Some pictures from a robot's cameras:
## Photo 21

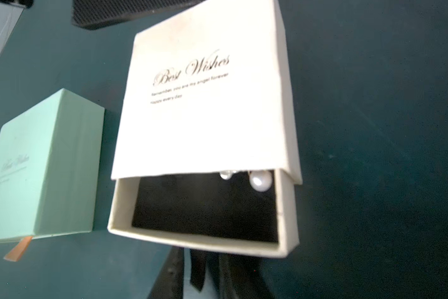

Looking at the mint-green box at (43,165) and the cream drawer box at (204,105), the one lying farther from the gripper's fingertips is the mint-green box.
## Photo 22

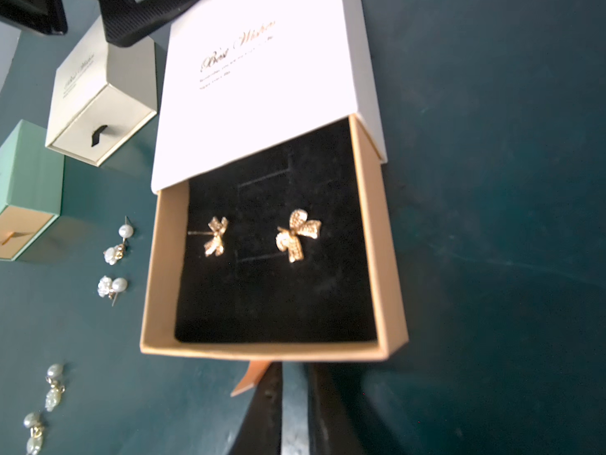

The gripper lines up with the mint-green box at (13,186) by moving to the left.
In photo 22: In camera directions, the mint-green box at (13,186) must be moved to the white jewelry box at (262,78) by 22.2 cm to the right, 2.5 cm up and 13.0 cm back.
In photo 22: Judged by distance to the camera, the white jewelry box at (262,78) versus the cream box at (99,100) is closer.
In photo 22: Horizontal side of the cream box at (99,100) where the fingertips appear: right
